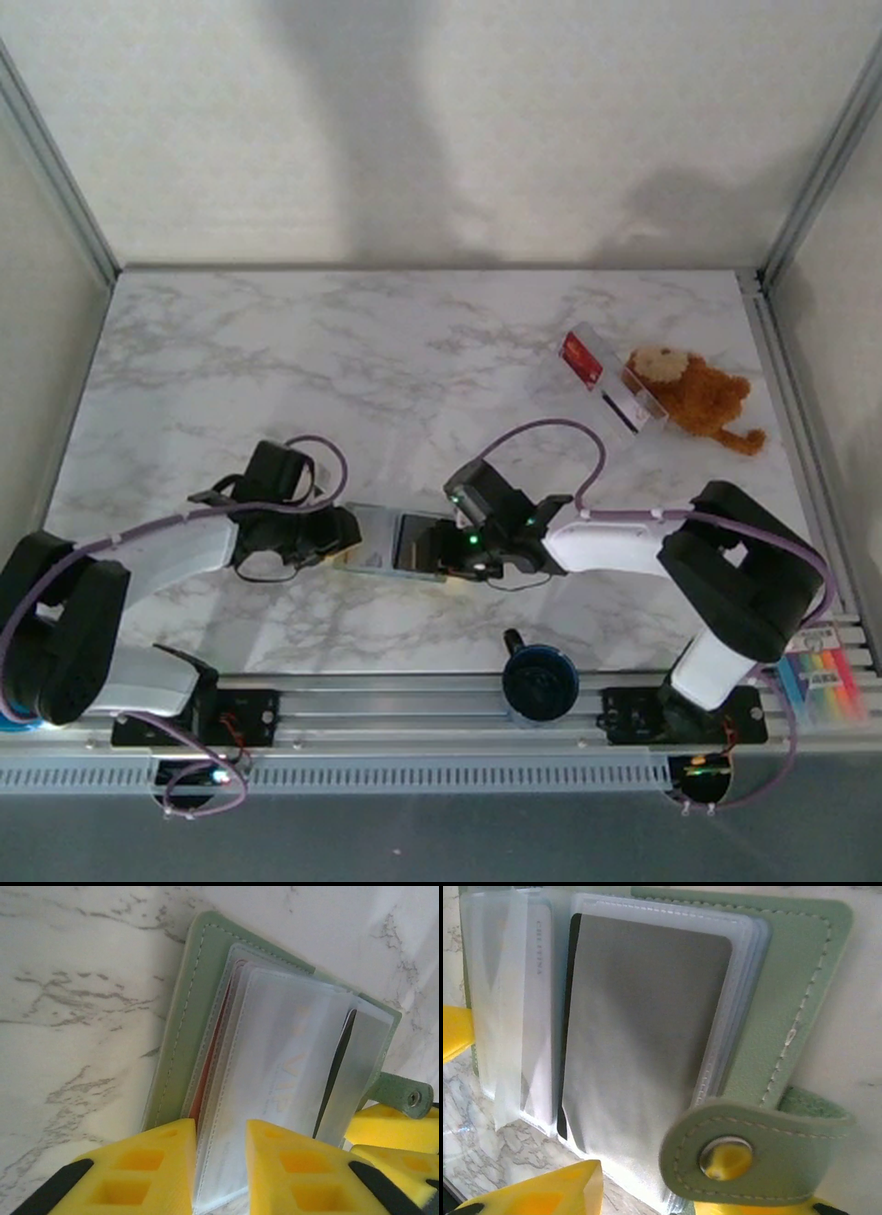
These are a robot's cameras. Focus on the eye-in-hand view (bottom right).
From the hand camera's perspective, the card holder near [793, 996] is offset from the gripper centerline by 5.8 centimetres up.
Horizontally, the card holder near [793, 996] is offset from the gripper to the right.
